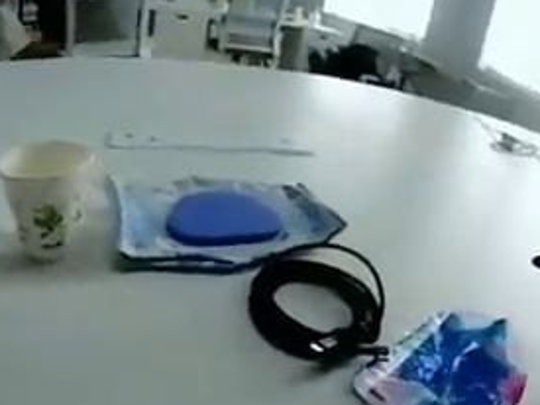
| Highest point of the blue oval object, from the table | 0.016 m |
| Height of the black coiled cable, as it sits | 0.023 m |
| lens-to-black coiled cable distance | 0.289 m |
